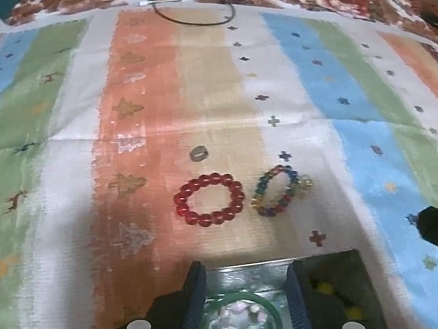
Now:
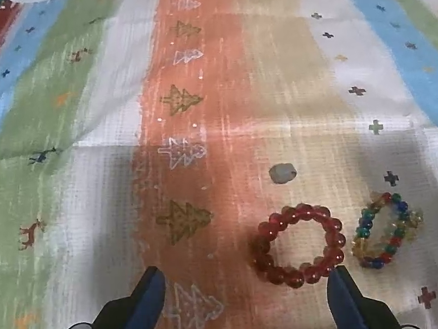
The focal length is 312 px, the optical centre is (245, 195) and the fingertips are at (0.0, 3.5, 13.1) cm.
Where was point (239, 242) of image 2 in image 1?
[165, 198]
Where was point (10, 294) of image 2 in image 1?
out of view
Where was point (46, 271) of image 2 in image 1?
[26, 225]
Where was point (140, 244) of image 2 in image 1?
[97, 202]
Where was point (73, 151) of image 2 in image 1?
[48, 142]
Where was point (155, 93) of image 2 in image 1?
[109, 103]
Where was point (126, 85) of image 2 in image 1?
[88, 98]
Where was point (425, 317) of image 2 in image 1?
[317, 252]
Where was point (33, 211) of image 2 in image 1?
[17, 184]
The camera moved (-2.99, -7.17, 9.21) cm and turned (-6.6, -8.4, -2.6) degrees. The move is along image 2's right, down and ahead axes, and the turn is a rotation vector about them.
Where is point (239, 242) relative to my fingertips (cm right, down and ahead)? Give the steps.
Match in image 1: (165, 198)
Lens distortion: small
Without the rotation = (165, 198) rotated by (6.6, 8.4, 2.6) degrees = (213, 160)
Shift in y = 160 - 242 = -82 px
Pixels from centre = 160 - 195 = -35 px
Depth = (focal length · move down - pixels from centre · move ahead) / shift = (312 · (-7.17) - (-35) · 9.21) / (-82) = (-2237.04 - (-322.35)) / (-82) = -1914.69 / (-82) = 23.3 cm
Right of the camera = (x - centre x) · depth / focal length = (239 - 245) · 23.3 / 312 = -0.4 cm
Down from the camera = (y - centre y) · depth / focal length = (242 - 195) · 23.3 / 312 = 3.5 cm
Offset = (right, down, depth) - fingertips = (-0.4, 3.5, 23.3) - (0.0, 3.5, 13.1) = (-0.4, 0.0, 10.2) cm
Would closing now pinch that exact spot? no
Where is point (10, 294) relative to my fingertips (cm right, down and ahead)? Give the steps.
Match in image 1: out of view, so can't triangulate
Estimated depth ≈ 19.1 cm
Right of the camera ≈ -19.2 cm
Down from the camera ≈ 8.1 cm
Offset = (right, down, depth) - fingertips = (-19.2, 8.1, 19.1) - (0.0, 3.5, 13.1) = (-19.2, 4.6, 6.0) cm
Would closing now pinch that exact spot? no
